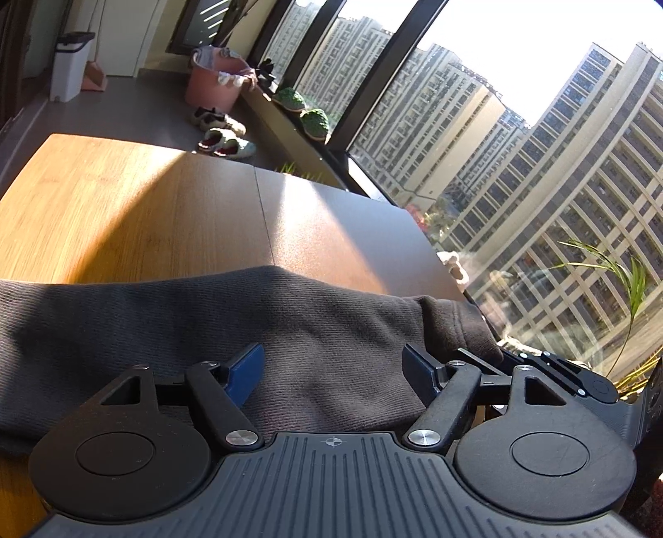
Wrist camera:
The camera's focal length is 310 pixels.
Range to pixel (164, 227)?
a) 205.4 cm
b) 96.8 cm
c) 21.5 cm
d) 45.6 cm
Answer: c
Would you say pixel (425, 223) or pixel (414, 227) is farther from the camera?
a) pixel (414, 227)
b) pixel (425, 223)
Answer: b
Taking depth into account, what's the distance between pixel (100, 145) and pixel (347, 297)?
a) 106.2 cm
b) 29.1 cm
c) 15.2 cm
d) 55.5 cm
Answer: b
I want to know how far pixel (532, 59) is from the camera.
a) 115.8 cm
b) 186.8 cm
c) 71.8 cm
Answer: c
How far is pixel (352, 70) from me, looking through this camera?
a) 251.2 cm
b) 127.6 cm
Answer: b
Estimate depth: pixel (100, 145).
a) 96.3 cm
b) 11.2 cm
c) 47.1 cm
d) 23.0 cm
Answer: d
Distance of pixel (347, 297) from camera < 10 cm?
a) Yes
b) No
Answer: b
